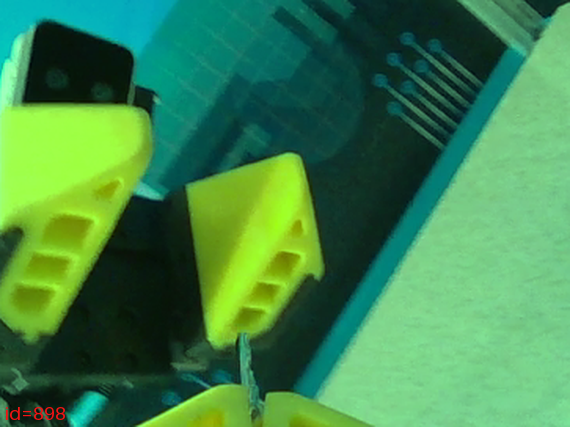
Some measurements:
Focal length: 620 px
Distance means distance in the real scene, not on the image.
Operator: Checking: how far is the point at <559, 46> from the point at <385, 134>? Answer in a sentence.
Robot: The distance is about 0.241 metres.
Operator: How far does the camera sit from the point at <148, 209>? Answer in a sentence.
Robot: That's 0.226 metres.
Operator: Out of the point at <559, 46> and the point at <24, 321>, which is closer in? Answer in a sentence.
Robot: The point at <24, 321> is nearer the lens.
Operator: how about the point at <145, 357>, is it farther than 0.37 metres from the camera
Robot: No
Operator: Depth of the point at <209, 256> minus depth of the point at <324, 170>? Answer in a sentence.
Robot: That's about -0.629 metres.
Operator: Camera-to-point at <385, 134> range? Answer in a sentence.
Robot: The camera is 0.857 metres from the point at <385, 134>.
